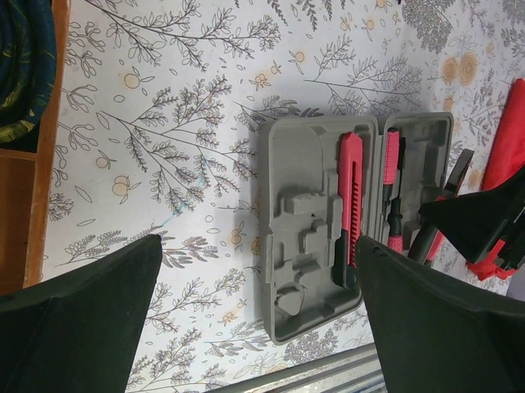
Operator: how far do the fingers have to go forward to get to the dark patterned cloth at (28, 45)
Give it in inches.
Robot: 2.1 in or so.
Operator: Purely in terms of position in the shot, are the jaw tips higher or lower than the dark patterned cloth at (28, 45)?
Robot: The jaw tips are lower in the shot.
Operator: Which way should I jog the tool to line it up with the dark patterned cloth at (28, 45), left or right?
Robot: The answer is left.
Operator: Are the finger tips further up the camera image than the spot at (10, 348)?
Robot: Yes.
